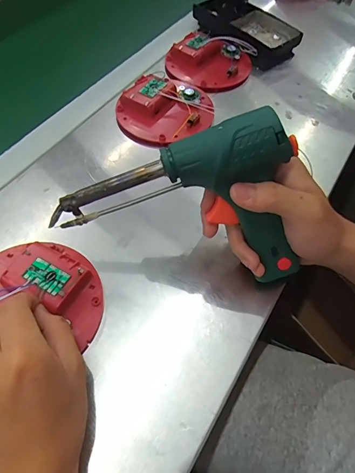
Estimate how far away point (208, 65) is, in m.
0.48
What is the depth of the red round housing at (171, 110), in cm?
43.8
